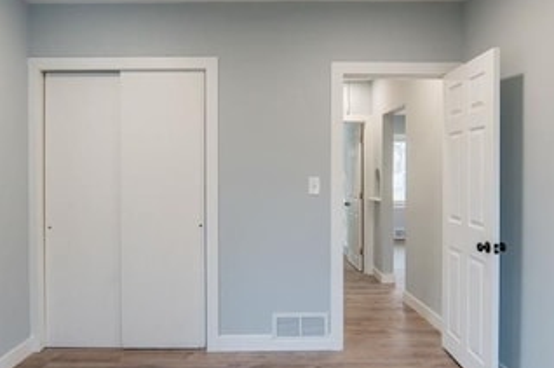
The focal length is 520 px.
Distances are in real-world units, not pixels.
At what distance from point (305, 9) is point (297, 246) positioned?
1.68m

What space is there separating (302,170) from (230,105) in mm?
683

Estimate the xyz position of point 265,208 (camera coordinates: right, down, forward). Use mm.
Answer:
(-81, 180, 3693)

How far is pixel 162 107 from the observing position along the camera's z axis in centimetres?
373

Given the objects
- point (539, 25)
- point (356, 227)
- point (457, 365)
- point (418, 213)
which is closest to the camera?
point (539, 25)

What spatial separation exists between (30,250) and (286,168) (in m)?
1.91

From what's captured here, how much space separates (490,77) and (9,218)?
3073 millimetres

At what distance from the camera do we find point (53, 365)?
11.2ft

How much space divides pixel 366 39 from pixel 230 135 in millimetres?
1175

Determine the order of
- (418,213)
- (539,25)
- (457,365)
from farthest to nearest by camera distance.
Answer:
1. (418,213)
2. (457,365)
3. (539,25)

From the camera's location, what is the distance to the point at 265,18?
12.1 feet

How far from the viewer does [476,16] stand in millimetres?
3493

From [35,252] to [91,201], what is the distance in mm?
524

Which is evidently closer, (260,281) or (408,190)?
(260,281)

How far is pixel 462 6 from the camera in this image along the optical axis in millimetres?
3703

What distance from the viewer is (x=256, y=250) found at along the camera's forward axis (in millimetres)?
3691

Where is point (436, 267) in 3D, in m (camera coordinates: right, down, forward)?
(1.35, 0.71, 4.34)

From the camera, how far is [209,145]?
3.67 meters

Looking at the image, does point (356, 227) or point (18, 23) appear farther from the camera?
point (356, 227)

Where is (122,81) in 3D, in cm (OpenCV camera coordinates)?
(-110, -73, 372)

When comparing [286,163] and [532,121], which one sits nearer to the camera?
[532,121]

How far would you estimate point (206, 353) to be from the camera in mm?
3641

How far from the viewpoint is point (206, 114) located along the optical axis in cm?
370
